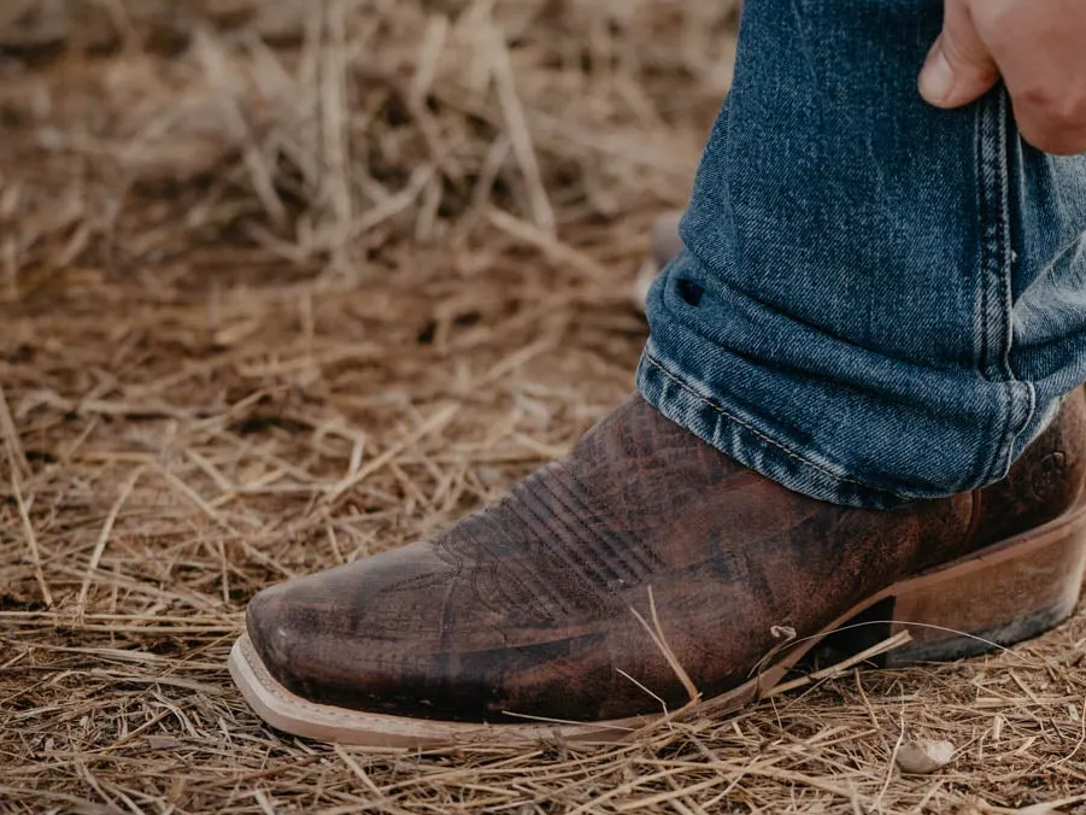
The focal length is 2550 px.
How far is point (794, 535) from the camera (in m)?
0.858
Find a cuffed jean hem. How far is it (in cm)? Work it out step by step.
Position in the image: (773, 445)
Endpoints: (638, 393), (1015, 455)
Size in pixels = sqrt((1015 - 638)^2 + (455 - 393)^2) = 382 px
True size: about 12.8 cm
Distance = focal length * true size / size in pixels = 2550 * 12.8 / 382 = 85.4 cm
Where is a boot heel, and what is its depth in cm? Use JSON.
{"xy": [996, 591], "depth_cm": 90.4}
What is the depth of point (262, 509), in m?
1.012
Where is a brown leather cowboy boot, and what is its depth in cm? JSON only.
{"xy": [662, 596], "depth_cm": 85.4}
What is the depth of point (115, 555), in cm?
97.2
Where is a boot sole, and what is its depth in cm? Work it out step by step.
Position in the image: (911, 604)
Endpoints: (274, 727), (1080, 578)
Size in pixels = sqrt((1080 - 274)^2 + (727 - 578)^2) = 820 px
True size: about 29.0 cm
Distance = focal length * true size / size in pixels = 2550 * 29.0 / 820 = 90.2 cm
